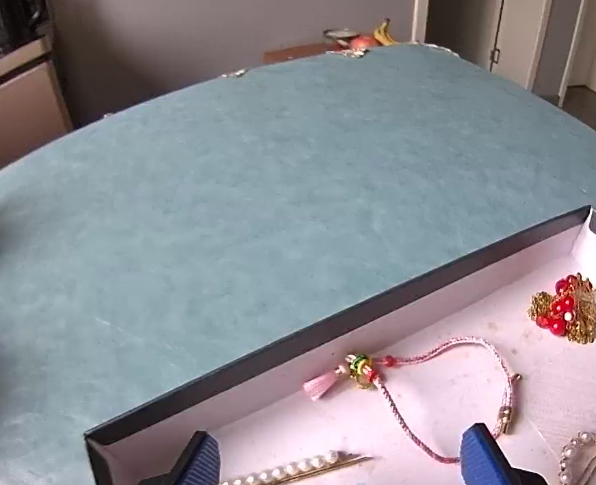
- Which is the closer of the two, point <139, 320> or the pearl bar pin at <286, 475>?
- The pearl bar pin at <286, 475>
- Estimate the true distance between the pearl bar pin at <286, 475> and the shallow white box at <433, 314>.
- Approximately 10.4cm
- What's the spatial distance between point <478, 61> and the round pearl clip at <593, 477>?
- Approximately 258.3cm
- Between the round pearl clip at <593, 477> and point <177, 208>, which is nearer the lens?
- The round pearl clip at <593, 477>
